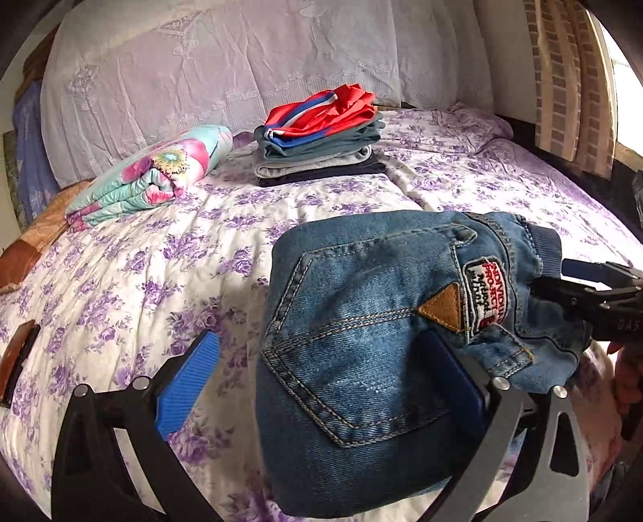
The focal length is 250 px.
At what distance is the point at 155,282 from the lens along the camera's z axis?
0.240 meters

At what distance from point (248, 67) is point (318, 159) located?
0.524 metres

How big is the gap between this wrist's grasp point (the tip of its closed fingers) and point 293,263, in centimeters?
4.0

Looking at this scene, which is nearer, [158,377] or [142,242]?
[158,377]

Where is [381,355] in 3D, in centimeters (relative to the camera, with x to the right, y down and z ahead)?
(2.6, 3.8, 9.5)

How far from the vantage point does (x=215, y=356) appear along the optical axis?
106 millimetres

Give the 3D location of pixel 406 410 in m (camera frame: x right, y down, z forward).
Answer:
(0.035, 0.059, 0.082)

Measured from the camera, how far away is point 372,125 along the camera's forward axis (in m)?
0.418

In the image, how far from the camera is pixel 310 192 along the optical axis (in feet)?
1.324

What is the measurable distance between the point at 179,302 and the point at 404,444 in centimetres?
22.5

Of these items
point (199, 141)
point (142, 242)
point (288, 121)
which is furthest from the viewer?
point (199, 141)

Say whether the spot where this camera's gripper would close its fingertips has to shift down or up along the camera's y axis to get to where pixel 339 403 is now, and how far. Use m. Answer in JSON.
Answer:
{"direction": "down", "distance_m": 0.019}

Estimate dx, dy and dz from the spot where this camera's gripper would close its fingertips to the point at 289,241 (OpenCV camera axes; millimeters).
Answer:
(-18, -49, 27)

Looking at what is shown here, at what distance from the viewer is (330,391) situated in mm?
87

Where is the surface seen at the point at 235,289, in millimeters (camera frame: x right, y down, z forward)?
(-79, 24, 225)

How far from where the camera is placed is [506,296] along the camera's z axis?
99mm

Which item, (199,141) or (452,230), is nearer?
(452,230)

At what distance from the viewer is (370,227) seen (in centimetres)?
14.9

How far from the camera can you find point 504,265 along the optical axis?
4.22 inches

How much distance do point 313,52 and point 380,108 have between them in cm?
29.6

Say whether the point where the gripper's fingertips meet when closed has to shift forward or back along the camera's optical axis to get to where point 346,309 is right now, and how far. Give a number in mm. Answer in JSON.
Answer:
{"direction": "back", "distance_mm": 21}

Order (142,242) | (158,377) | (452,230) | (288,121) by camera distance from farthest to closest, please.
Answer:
(288,121) → (142,242) → (452,230) → (158,377)

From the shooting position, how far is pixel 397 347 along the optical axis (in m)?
0.097

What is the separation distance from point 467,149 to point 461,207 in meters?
0.433

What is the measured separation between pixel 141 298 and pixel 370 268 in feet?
0.787

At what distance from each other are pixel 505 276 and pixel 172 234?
1.273 ft

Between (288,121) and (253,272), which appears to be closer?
(253,272)
